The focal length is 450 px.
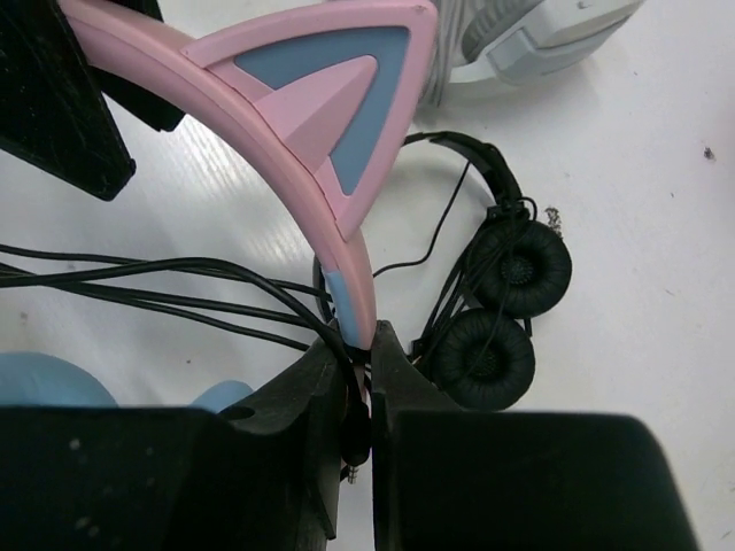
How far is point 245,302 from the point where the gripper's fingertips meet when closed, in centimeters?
16.8

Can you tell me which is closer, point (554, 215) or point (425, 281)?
point (425, 281)

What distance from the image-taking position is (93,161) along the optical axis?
105mm

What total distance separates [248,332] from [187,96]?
22.0 centimetres

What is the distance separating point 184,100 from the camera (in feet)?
0.304

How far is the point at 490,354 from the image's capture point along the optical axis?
0.294 meters

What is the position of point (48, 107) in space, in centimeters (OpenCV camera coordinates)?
(-7.0, -3.5, 9.5)

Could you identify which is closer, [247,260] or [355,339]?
[355,339]

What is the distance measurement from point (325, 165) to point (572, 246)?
299mm

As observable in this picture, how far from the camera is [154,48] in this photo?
0.293 feet

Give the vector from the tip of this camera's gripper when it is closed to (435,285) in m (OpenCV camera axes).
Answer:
(0.048, -0.010, 0.176)

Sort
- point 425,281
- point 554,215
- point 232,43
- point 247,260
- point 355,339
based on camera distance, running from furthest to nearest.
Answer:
point 554,215, point 425,281, point 247,260, point 355,339, point 232,43

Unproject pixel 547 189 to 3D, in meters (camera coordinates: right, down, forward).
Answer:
(0.133, -0.064, 0.351)

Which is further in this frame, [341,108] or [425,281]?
[425,281]

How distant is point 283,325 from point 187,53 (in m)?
0.227

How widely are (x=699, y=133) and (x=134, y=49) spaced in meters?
0.450

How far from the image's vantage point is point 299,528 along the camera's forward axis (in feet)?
0.206

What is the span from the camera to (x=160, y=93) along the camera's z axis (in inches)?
3.69

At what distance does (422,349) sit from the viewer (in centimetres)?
30.3

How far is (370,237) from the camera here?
319 millimetres

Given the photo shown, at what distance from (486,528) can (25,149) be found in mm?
124

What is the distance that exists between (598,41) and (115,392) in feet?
1.241

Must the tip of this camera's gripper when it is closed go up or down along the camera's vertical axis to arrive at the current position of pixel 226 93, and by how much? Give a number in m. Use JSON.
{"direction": "up", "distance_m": 0.056}

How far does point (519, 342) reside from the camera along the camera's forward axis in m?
0.290

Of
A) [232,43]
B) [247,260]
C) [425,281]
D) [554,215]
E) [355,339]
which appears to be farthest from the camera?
[554,215]

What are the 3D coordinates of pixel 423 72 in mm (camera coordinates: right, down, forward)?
(10, -42, 94)

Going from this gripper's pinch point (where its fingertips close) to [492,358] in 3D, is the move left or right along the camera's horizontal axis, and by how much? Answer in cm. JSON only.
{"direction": "right", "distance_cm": 8.1}
